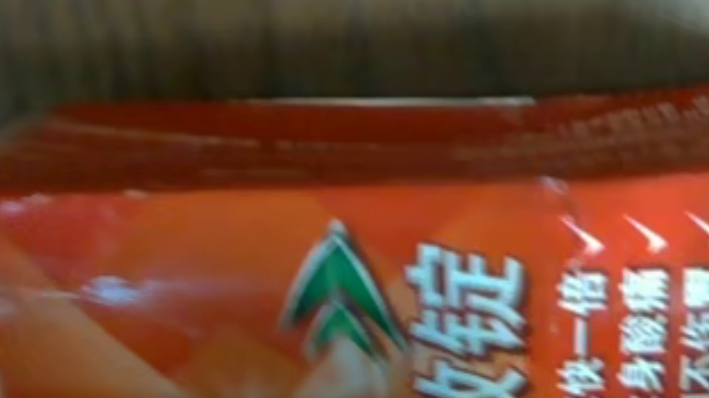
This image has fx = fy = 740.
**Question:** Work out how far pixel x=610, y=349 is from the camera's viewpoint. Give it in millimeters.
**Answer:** about 60 mm

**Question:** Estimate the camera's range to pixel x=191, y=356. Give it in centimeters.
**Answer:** about 6.5 cm

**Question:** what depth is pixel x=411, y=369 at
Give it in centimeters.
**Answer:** about 6.3 cm

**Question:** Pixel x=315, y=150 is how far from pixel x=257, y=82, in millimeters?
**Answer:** about 27 mm

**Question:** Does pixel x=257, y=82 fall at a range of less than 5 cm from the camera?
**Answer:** no

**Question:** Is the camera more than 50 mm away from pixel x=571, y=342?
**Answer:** yes

